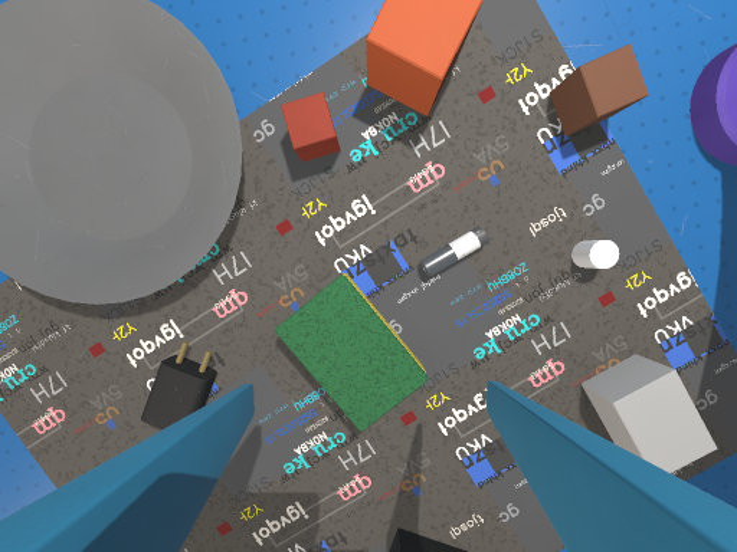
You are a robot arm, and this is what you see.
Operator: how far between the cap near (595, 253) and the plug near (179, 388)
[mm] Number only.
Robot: 316
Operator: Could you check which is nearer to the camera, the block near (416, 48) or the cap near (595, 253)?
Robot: block
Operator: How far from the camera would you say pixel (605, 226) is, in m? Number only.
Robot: 0.236
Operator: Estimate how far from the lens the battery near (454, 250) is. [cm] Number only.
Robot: 22.5
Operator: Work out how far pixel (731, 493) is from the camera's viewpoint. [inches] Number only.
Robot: 9.9
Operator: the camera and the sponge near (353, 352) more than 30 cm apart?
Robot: no
